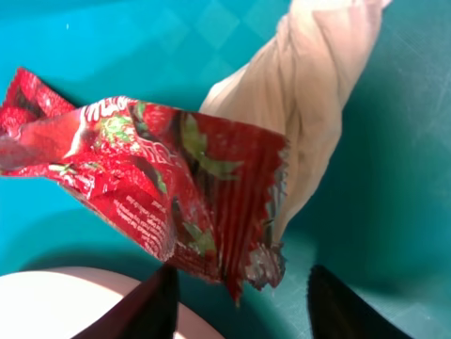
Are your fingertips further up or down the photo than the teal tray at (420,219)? Down.
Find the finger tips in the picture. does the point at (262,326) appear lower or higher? Lower.
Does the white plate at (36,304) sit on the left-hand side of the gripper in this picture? Yes.
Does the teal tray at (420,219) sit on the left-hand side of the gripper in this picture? No.
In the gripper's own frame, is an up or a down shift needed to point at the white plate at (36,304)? Down.
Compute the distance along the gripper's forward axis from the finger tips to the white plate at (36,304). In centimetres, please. 2.1 centimetres.
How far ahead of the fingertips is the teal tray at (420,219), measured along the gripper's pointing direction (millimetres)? 6 millimetres.
